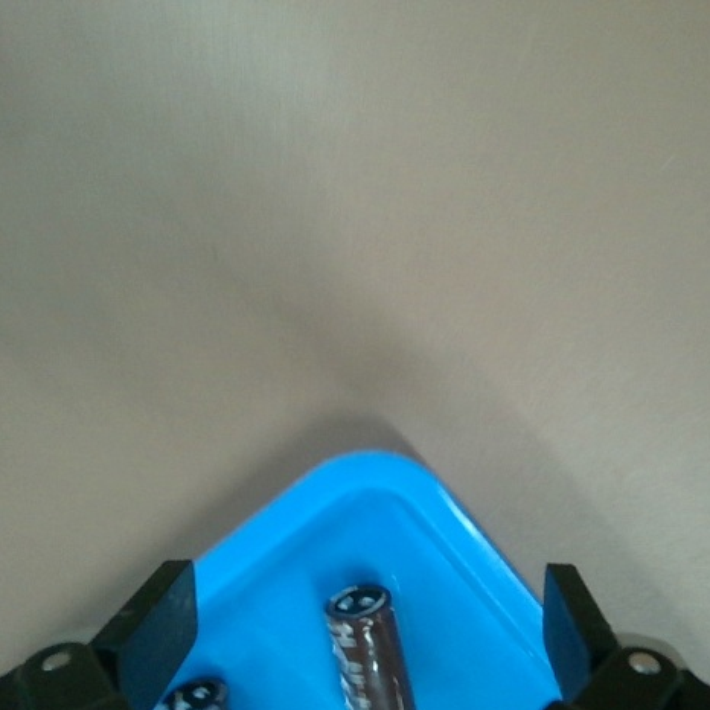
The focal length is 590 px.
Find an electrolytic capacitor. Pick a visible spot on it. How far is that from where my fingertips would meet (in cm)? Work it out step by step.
Where the fingertips would meet: pixel (370, 595), depth ≈ 16.4 cm
Electrolytic capacitor: pixel (360, 613), depth ≈ 24.6 cm
Ahead = object depth - fingertip depth = 24.6 - 16.4 = 8.2 cm
Right of the fingertips ≈ -0.9 cm
Down from the fingertips ≈ 3.9 cm
Straight-line distance = √(ahead² + right² + down²) = √(8.2² + (-0.9)² + 3.9²) = 9.1 cm
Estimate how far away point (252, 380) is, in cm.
25.3
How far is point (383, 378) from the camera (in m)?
0.252
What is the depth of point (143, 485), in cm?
25.9
